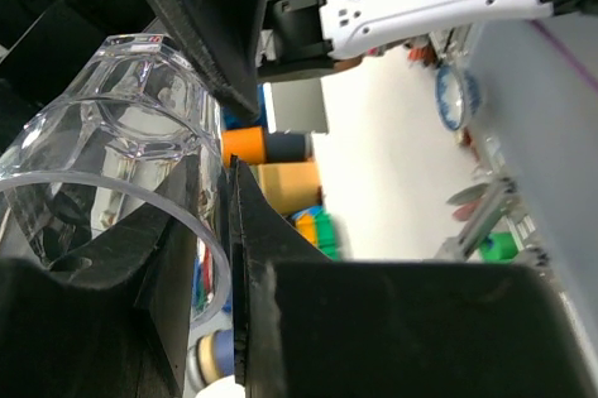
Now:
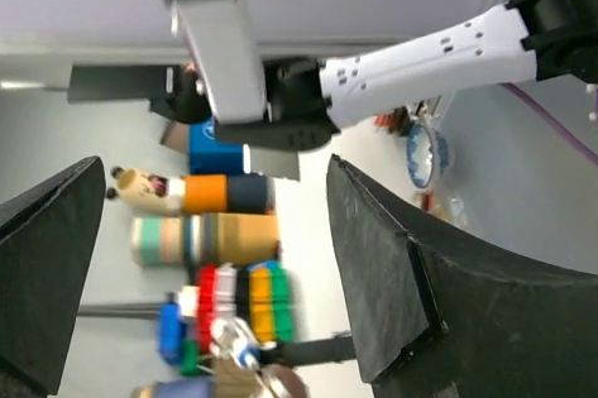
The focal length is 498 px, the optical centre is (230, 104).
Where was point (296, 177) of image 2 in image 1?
[325, 130]
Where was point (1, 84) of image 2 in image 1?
hidden
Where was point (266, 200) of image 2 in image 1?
[304, 148]
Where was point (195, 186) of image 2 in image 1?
[232, 141]
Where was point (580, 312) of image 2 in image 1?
on the gripper
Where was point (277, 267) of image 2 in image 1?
[321, 212]
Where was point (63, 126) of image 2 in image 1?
hidden
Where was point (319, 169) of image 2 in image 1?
[352, 117]
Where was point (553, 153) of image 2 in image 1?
[590, 87]
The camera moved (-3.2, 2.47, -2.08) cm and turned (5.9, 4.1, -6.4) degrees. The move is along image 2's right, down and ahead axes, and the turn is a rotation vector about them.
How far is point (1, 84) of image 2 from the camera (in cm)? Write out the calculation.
Same point in image 1: hidden, so can't triangulate
Estimated depth ≈ 377.2 cm
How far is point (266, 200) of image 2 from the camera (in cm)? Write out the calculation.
Same point in image 1: (304, 148)
Lens distortion: small
With the camera's turn undone = (304, 148) rotated by (-5.9, -4.1, 6.4) degrees = (261, 206)
Shift in y = 206 - 200 = 6 px, too small to triangulate
Estimated depth ≈ 281.7 cm
